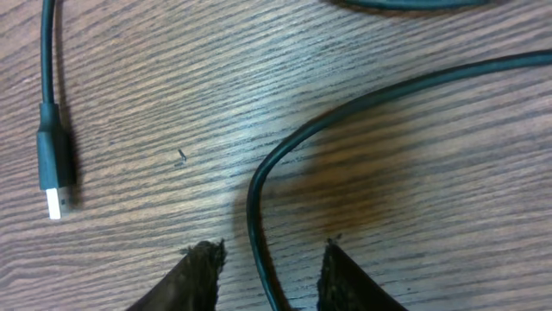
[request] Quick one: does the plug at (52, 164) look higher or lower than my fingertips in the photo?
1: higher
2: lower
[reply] 1
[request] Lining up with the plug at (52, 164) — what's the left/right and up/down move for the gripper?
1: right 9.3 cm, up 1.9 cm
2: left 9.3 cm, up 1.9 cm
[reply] 2
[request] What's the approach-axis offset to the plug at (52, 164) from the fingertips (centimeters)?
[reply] 3.2 cm
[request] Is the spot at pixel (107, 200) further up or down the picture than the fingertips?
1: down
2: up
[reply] 2
